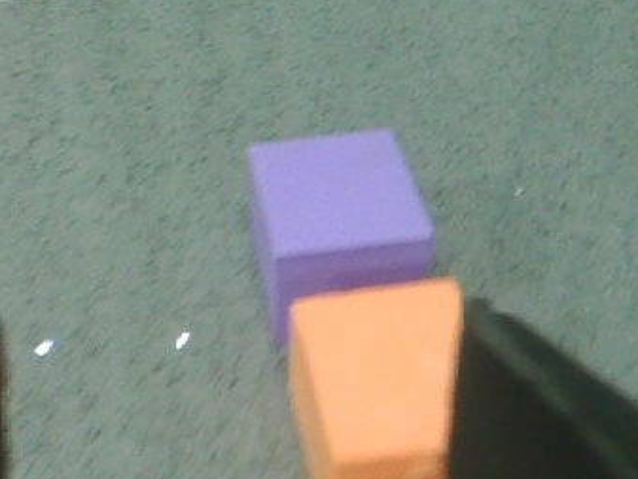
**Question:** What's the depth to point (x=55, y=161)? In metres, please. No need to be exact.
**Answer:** In camera coordinates, point (x=55, y=161) has a depth of 0.45 m.

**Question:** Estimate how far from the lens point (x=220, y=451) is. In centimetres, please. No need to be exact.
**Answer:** The depth of point (x=220, y=451) is 35 cm.

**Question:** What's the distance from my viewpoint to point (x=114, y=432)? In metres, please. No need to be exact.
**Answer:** Measured from the camera, point (x=114, y=432) is 0.36 m away.

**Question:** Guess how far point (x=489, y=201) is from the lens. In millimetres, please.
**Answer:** From the viewpoint of this photo, point (x=489, y=201) is 442 mm away.

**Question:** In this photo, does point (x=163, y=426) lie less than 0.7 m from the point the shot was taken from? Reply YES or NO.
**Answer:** YES.

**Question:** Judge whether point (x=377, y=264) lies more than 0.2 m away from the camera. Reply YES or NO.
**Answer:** YES.

